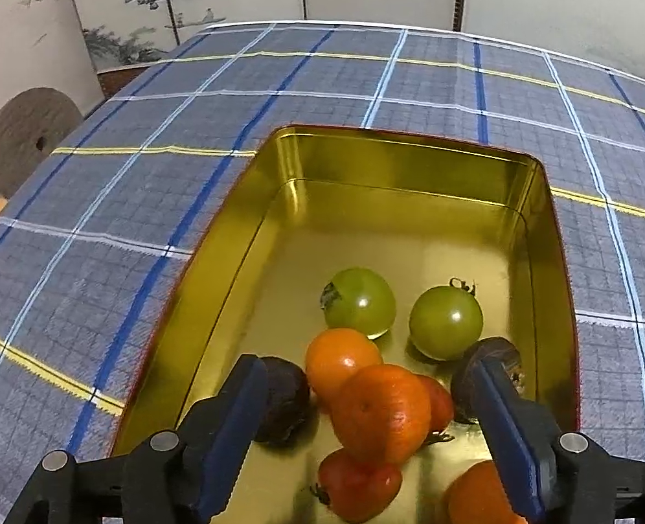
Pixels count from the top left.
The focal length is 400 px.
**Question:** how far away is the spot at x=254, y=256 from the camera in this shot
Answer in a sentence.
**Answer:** The camera is separated from the spot at x=254, y=256 by 24.3 cm.

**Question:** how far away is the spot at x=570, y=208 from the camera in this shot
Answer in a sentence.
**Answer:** The camera is separated from the spot at x=570, y=208 by 25.1 cm.

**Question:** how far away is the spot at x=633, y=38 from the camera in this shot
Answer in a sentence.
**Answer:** The camera is separated from the spot at x=633, y=38 by 57.9 cm.

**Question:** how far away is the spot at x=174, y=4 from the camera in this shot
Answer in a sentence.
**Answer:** The camera is separated from the spot at x=174, y=4 by 106.9 cm.

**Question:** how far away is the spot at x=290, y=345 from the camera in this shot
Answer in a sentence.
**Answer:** The camera is separated from the spot at x=290, y=345 by 20.5 cm.

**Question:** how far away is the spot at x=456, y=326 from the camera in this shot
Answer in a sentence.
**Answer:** The camera is separated from the spot at x=456, y=326 by 17.0 cm.

